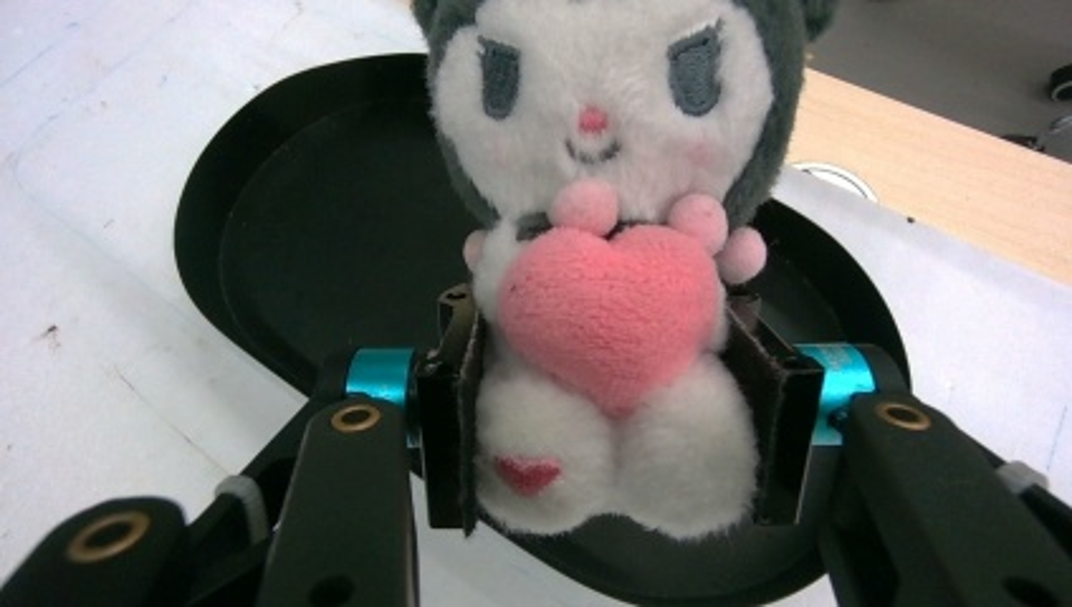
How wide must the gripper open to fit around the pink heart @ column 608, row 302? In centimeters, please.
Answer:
2.7 cm
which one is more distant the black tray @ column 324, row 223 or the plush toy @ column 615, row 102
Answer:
the black tray
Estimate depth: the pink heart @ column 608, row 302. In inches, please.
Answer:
2.8 in
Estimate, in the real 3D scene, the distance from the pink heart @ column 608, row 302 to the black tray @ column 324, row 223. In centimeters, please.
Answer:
21.8 cm
